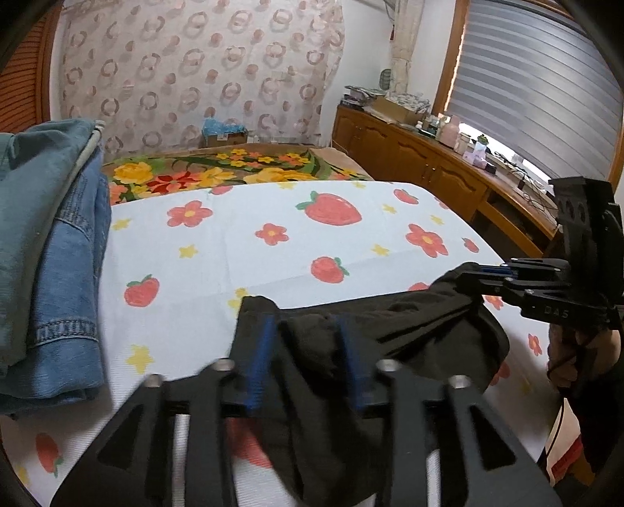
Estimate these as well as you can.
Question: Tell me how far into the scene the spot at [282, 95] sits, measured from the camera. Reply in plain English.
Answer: It's roughly 156 centimeters from the lens.

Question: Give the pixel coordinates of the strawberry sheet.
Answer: [312, 242]

